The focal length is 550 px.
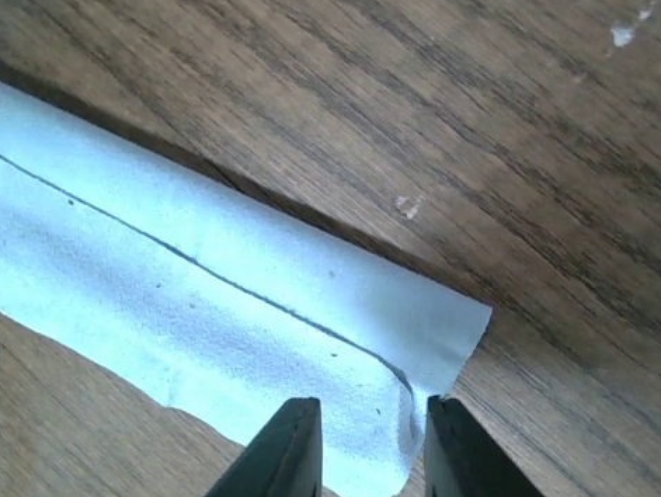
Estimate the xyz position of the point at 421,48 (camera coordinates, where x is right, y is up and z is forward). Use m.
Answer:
(0.017, 0.037, 0.099)

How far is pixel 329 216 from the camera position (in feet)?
0.374

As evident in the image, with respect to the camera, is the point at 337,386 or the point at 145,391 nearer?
the point at 337,386

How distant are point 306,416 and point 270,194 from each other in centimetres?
4.9

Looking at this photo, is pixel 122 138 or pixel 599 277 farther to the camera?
pixel 122 138

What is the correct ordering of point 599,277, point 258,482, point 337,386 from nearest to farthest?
point 258,482 → point 599,277 → point 337,386

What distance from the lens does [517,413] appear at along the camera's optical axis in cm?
11.2

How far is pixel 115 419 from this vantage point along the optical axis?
15.1cm

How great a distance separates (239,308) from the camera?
0.409ft

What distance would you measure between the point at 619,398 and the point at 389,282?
5.0cm

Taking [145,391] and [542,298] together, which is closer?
[542,298]

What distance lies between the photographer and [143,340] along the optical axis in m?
0.133

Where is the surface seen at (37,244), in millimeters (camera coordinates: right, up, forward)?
(-71, 1, 136)

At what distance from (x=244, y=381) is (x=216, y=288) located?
2.2cm

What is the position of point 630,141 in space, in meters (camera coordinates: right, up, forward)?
(0.052, 0.019, 0.091)

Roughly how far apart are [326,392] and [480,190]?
0.054 meters

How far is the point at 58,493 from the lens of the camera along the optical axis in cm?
16.8

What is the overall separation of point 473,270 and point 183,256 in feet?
0.213

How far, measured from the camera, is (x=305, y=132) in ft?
0.363

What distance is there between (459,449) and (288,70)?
0.249 ft

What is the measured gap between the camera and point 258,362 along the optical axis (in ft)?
0.406

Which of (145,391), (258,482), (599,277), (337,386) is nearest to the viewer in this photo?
(258,482)

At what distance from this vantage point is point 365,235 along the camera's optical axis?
0.112 metres
